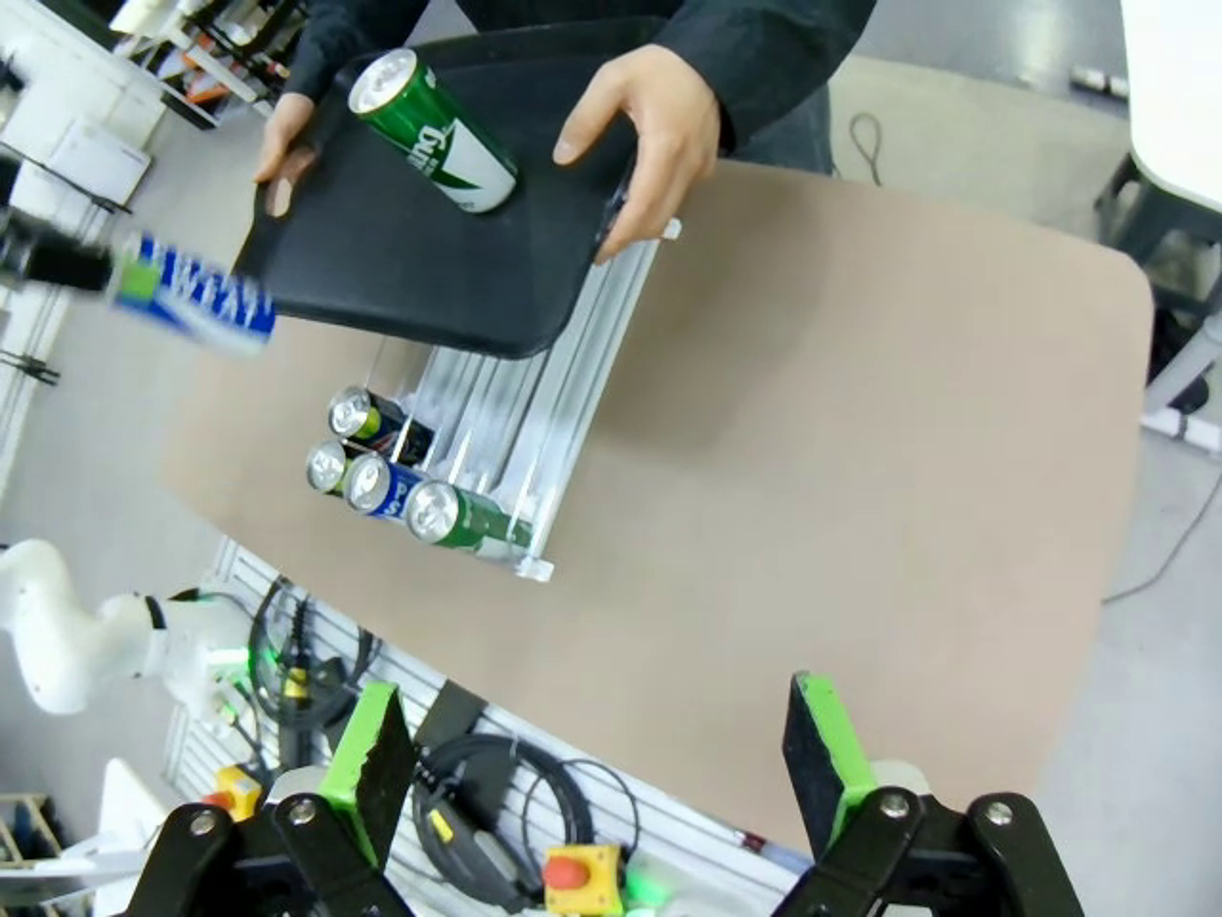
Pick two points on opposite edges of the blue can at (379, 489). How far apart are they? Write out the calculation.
Physical span ≈ 4.5 cm
Edges: (369, 514), (390, 465)
Span in the image = √((390 − 369)² + (514 − 465)²) = 53 px
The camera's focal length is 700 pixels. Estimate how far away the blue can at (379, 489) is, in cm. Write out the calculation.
Distance = focal length × physical span ÷ span in the image = 700 × 4.5 ÷ 53 = 59.4 cm
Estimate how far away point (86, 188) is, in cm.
290.2
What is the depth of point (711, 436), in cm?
61.3
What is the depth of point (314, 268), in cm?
54.4
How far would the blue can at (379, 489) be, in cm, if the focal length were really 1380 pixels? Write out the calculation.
Distance = focal length × physical span ÷ span in the image = 1380 × 4.5 ÷ 53 = 117.2 cm
